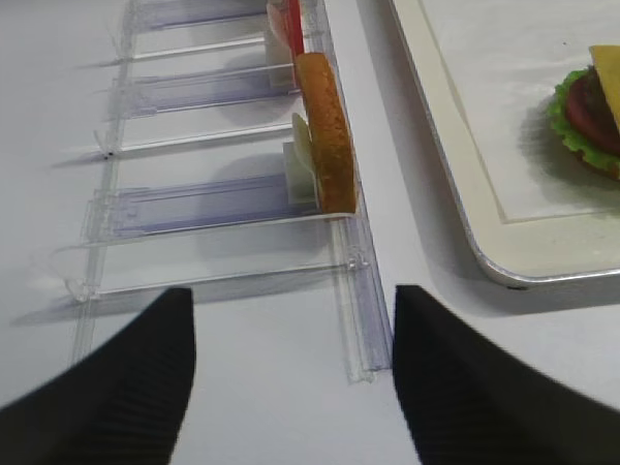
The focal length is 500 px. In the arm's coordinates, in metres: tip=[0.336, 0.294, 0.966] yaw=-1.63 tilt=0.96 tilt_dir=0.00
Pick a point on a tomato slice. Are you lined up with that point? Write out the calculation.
Tomato slice: pixel (586, 111)
Going straight down, the gripper lands at: (315, 440)
Error right in the image ~ 0.175 m
Error up in the image ~ 0.180 m
Image right, in the arm's axes = (cos(yaw), sin(yaw)) = (cos(-1.63), sin(-1.63)) = (-0.059, -0.998)
Image up, in the arm's axes = (-sin(yaw), cos(yaw)) = (0.998, -0.059)
Move = error right * image right + error up * image up = 0.175 * (-0.059, -0.998) + 0.180 * (0.998, -0.059) = (0.169, -0.185) m
Target = tip + move = (0.336, 0.294) + (0.169, -0.185) = (0.505, 0.109) m
Length of the move = sqrt(0.169**2 + (-0.185)**2) = 0.251 m
Lined up (within 0.02 m)? 0.251 >= 0.02, so no
